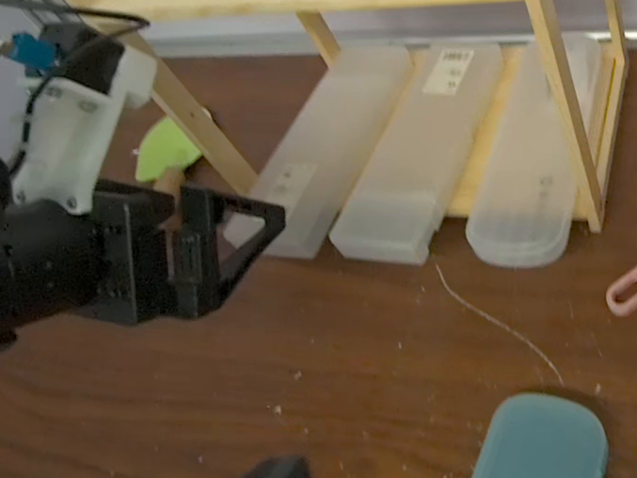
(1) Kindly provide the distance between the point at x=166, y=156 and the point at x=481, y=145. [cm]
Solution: 36.8 cm
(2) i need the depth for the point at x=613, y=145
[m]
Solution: 0.497 m
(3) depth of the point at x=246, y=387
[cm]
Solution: 55.5 cm
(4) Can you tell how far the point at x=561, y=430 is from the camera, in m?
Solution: 0.391 m
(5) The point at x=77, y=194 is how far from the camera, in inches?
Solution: 16.3 in
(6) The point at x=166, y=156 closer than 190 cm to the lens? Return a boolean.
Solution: true
